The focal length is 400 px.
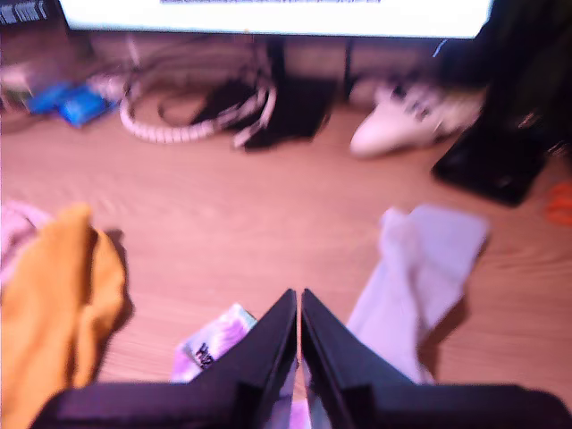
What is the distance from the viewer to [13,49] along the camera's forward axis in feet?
1.965

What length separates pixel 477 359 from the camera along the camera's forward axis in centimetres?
29.4

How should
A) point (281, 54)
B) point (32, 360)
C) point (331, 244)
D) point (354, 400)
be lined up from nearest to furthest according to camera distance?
point (354, 400) < point (32, 360) < point (331, 244) < point (281, 54)

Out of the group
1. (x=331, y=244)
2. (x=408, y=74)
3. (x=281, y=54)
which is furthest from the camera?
(x=281, y=54)

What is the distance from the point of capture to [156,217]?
1.439ft

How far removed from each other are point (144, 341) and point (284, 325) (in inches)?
10.39

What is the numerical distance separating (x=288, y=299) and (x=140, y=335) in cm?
25.5

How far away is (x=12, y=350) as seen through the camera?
308 mm

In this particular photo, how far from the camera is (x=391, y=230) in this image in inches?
11.71

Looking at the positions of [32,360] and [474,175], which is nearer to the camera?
[32,360]

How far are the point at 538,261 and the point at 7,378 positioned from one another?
43.1cm

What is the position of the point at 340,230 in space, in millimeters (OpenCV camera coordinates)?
(48, 13, 402)

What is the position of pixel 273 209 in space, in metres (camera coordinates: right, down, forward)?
(-0.019, -0.008, 0.432)

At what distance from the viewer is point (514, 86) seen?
0.454 m

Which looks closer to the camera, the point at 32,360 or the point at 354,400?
the point at 354,400

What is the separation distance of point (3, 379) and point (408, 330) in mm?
287

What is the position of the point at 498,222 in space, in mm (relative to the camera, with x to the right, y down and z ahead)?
(198, 6, 389)

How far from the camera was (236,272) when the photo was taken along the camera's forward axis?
1.223ft

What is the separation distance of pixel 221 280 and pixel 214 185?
144 millimetres

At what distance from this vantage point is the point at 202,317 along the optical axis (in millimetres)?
339

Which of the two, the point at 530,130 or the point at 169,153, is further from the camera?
the point at 169,153

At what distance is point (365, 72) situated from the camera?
0.575 m

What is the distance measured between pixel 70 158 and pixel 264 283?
0.351 metres
